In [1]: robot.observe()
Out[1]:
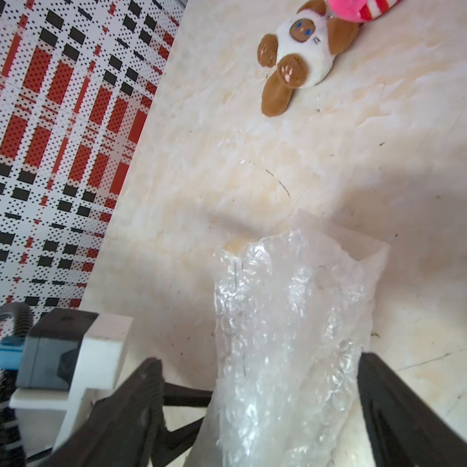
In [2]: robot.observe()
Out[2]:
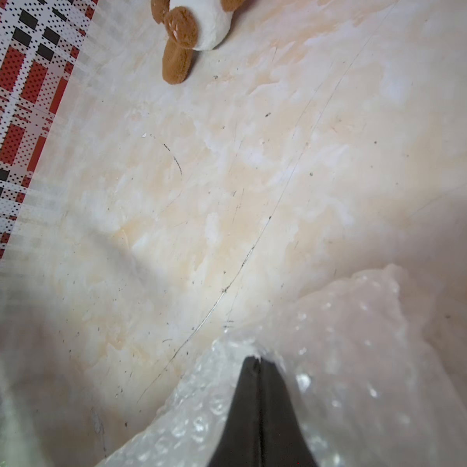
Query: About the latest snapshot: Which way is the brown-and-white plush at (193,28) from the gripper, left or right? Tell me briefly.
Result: From what I can see, left.
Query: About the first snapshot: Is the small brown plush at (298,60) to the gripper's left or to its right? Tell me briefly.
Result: My answer: right.
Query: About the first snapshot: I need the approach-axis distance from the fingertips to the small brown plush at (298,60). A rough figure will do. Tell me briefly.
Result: About 8 inches.
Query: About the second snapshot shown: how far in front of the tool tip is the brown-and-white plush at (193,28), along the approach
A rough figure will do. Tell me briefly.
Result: That'd be 7 inches.
